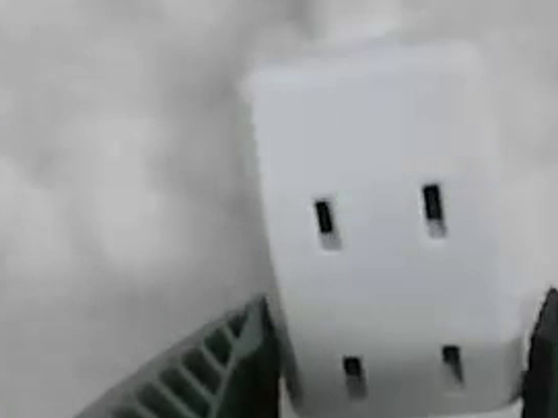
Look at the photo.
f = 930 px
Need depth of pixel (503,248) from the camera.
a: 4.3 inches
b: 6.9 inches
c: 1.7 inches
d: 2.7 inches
a: 4.3 inches
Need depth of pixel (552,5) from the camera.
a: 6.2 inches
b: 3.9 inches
b: 3.9 inches
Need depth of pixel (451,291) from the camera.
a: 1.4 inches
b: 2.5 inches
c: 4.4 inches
c: 4.4 inches
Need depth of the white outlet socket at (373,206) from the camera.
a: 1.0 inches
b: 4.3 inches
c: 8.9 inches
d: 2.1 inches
b: 4.3 inches
